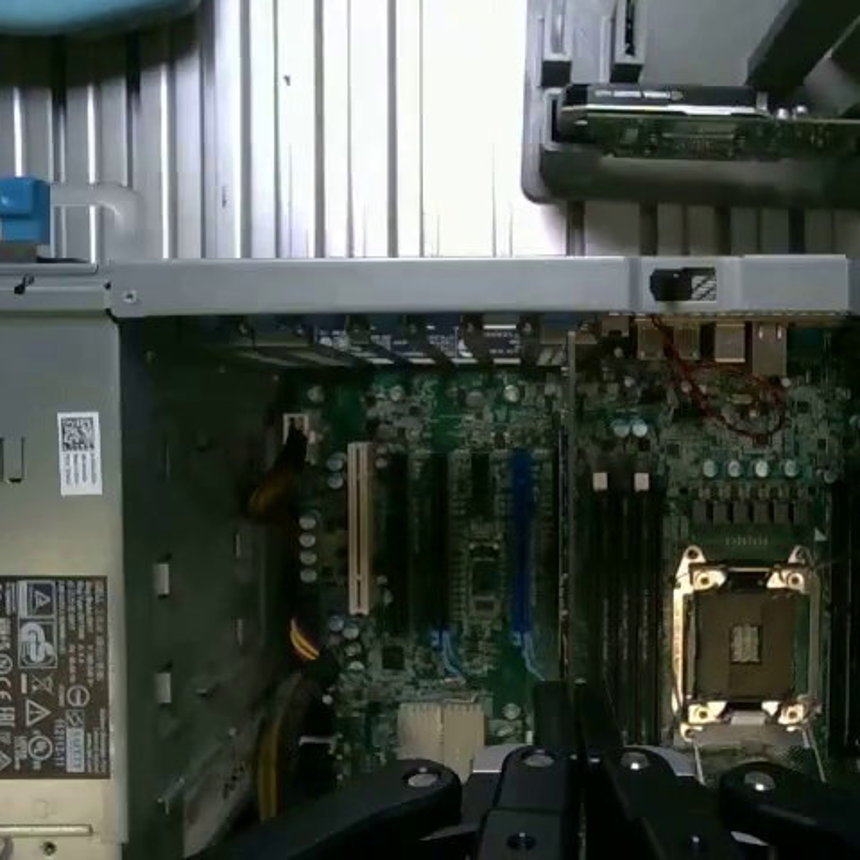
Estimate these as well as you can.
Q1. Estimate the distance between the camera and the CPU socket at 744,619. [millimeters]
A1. 365 mm.

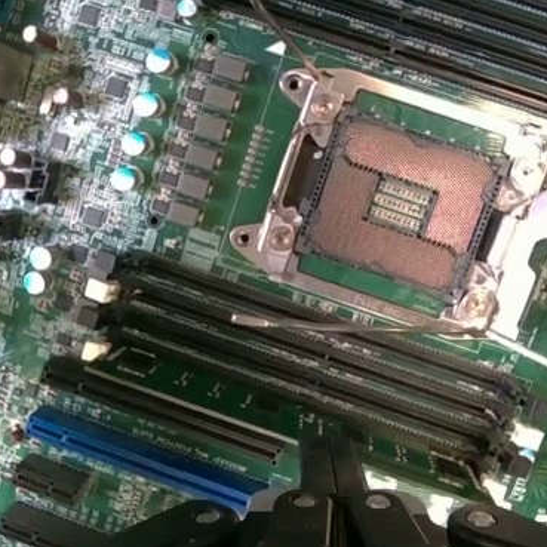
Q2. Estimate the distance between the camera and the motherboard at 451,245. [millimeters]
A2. 199 mm.

